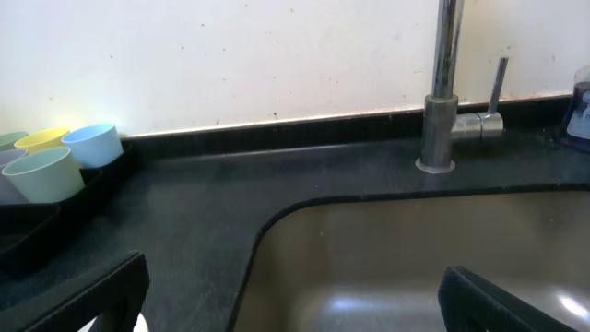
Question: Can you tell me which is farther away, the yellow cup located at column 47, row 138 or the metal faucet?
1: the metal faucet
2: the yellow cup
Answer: 2: the yellow cup

